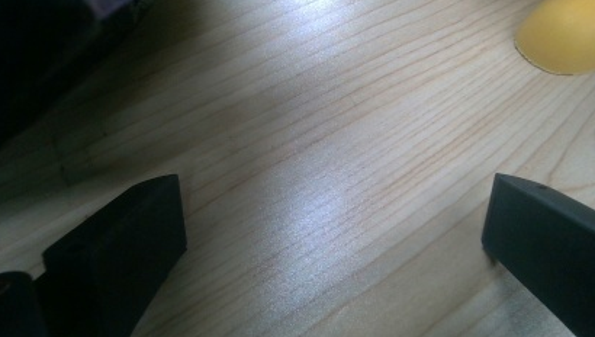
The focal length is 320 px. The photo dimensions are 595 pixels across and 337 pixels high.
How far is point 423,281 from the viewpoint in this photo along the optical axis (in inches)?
3.69

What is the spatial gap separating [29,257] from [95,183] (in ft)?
0.091

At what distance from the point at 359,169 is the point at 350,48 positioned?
0.057m

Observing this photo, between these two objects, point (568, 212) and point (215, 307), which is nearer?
point (568, 212)

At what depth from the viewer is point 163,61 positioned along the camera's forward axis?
0.132 metres

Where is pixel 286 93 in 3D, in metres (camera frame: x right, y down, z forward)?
(-0.004, -0.029, 0.124)

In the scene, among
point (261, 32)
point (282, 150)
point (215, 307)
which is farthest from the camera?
point (261, 32)

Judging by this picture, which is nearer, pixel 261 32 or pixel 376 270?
pixel 376 270

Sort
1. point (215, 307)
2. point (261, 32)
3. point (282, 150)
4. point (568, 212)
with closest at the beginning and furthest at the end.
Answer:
point (568, 212), point (215, 307), point (282, 150), point (261, 32)

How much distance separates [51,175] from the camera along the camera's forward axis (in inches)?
4.30

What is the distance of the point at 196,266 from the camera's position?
96mm

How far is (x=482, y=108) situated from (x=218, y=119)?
10.2cm

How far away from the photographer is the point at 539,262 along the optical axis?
0.070 metres

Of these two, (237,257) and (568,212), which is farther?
(237,257)

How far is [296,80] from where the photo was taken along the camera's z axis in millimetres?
127

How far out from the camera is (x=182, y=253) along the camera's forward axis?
0.095 meters

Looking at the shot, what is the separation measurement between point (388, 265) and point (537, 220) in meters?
0.041

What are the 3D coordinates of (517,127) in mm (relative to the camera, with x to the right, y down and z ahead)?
(83, -16, 117)

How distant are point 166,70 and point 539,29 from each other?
0.153m

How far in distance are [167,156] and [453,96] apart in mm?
111

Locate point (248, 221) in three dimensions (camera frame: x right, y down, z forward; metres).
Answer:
(-0.016, 0.017, 0.102)

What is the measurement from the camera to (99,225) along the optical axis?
0.063 meters

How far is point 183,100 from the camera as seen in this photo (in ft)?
0.403
